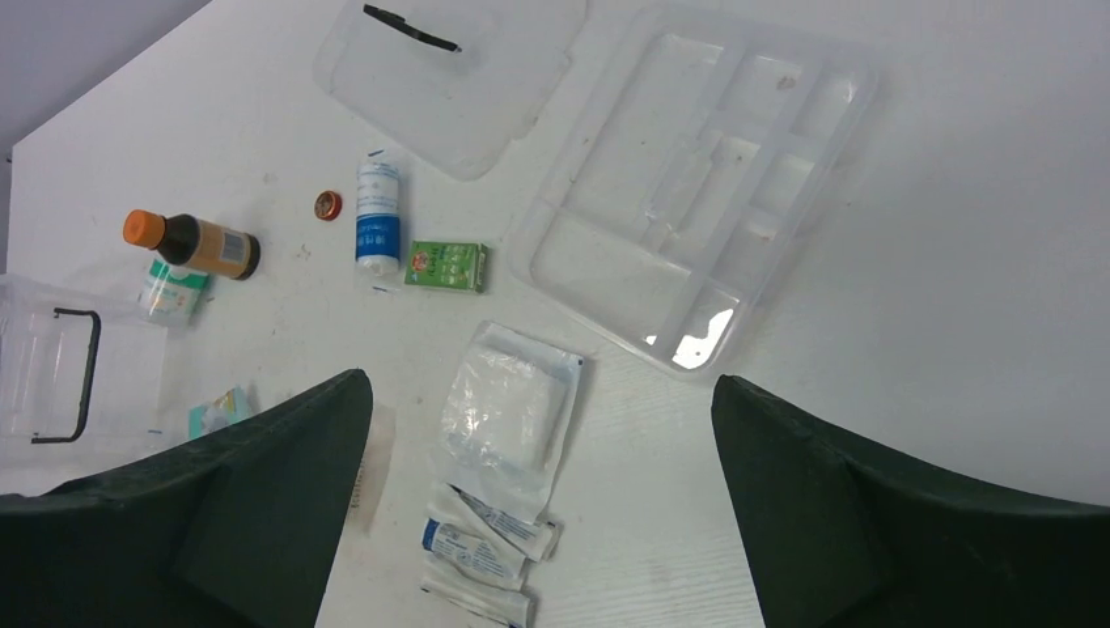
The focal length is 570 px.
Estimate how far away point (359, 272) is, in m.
0.463
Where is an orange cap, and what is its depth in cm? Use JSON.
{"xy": [144, 225], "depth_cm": 43.9}
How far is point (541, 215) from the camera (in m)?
0.398
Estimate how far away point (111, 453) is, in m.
0.547
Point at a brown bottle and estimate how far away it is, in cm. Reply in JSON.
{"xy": [198, 245], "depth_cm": 47.0}
